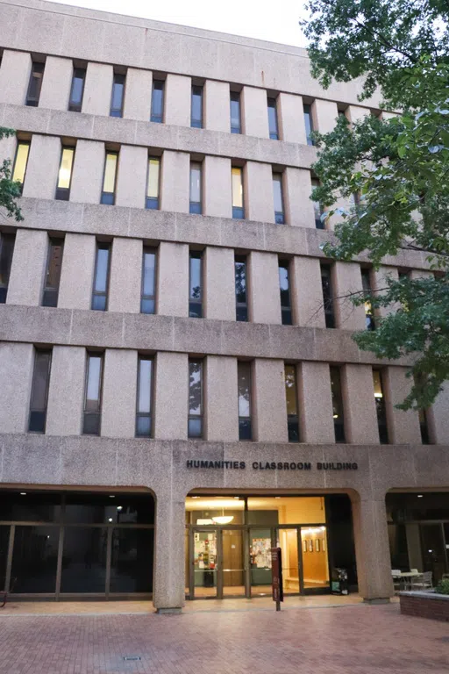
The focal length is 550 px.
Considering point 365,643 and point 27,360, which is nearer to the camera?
point 365,643

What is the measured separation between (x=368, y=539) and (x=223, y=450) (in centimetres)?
556

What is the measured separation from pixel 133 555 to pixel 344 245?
1213 cm

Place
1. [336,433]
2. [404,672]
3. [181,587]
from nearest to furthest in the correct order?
1. [404,672]
2. [181,587]
3. [336,433]

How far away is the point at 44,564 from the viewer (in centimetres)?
1772

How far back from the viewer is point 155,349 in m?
18.1

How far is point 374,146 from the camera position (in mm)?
15359

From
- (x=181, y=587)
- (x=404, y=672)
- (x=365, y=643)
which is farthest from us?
(x=181, y=587)

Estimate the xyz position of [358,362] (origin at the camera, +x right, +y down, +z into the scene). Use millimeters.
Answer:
(4791, 895, 19656)

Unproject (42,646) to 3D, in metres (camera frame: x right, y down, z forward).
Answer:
(-3.52, 5.99, 10.62)

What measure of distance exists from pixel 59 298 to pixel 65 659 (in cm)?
1120

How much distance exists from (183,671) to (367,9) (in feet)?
48.6

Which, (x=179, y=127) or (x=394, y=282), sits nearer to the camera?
(x=394, y=282)

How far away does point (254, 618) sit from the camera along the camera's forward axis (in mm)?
14297

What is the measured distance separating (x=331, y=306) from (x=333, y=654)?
12.8 m

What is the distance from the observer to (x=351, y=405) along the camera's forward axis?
19250 millimetres

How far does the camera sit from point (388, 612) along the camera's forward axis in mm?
15172

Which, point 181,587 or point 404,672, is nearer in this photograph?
point 404,672

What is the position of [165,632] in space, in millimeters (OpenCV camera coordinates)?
(-1347, 6715, 12484)

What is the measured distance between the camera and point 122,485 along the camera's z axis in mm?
16562

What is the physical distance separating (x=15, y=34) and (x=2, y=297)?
10571 millimetres

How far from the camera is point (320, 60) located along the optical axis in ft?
48.5

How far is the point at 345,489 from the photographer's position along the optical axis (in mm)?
18359
